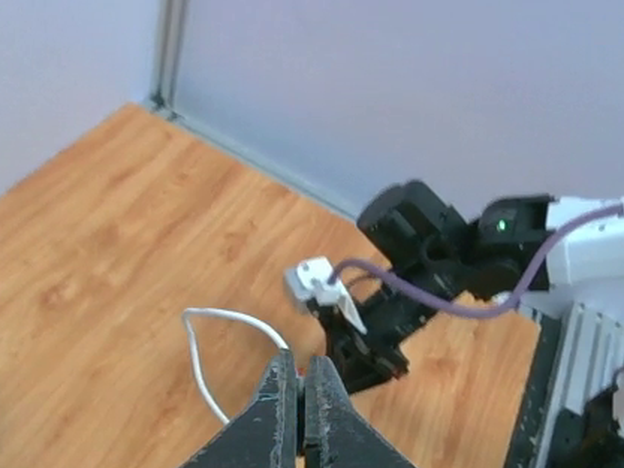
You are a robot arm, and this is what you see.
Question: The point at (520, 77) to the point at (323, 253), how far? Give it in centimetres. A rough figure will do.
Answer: 34

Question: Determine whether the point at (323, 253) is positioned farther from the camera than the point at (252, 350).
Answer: yes

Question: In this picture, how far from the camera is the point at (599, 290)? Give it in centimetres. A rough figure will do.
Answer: 96

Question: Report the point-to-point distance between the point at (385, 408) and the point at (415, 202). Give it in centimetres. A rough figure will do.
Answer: 31

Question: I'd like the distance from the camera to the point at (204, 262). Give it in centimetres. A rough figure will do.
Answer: 84

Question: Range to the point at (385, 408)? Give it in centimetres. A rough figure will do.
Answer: 76

